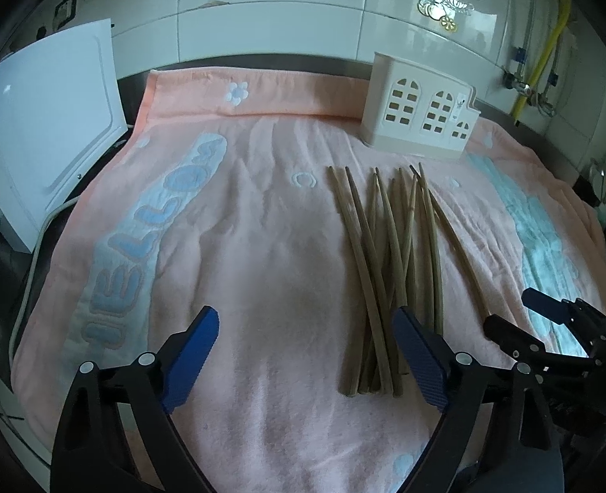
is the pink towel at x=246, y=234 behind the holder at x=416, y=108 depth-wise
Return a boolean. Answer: false
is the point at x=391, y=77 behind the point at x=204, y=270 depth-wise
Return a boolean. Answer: true
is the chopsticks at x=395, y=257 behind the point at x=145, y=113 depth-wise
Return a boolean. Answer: false
